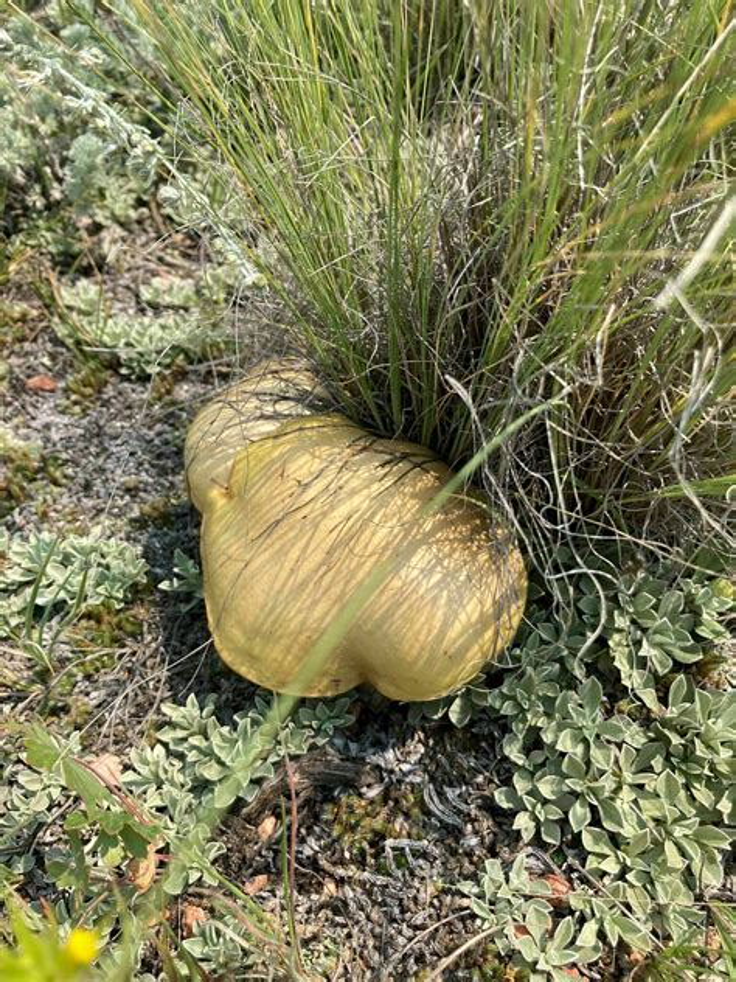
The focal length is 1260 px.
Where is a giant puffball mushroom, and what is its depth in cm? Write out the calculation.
Position in the image: (343, 547)
Edge pixels: (204, 510), (517, 625)
Apparent size = √((517 − 204)² + (625 − 510)²) = 333 px
Real size ≈ 13.5 cm
Distance from the camera = focal length × real size ÷ apparent size = 1260 × 13.5 ÷ 333 = 51.1 cm
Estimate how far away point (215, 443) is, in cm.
56.0
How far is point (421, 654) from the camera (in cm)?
49.8
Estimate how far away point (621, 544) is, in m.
0.549
